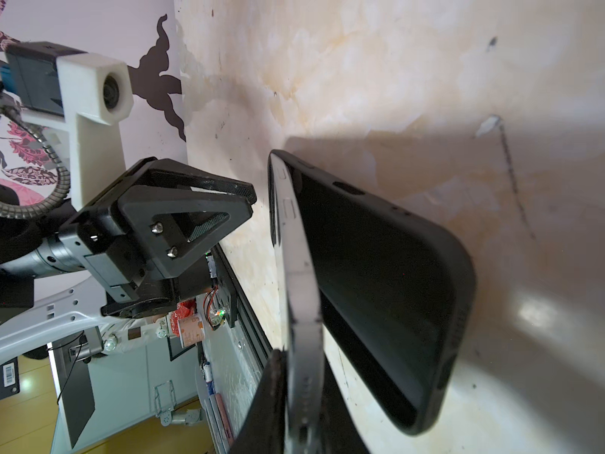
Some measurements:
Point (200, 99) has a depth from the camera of 377 mm.
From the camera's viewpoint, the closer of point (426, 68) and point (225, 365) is point (426, 68).
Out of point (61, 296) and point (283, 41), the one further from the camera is point (61, 296).
